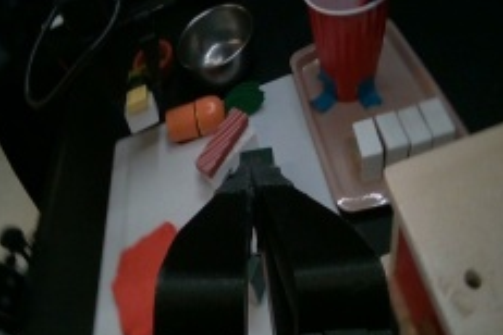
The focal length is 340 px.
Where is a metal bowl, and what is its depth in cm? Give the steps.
Pixel: (221, 38)
Opposite edges: (203, 78), (224, 5)
Span in pixels = √((224 - 203)² + (78 - 5)²) = 76 px
True span ≈ 11.5 cm
Depth = focal length · true span / span in pixels = 340 · 11.5 / 76 = 51.4 cm
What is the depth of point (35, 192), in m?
0.801
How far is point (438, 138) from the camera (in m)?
0.323
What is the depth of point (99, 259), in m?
0.396
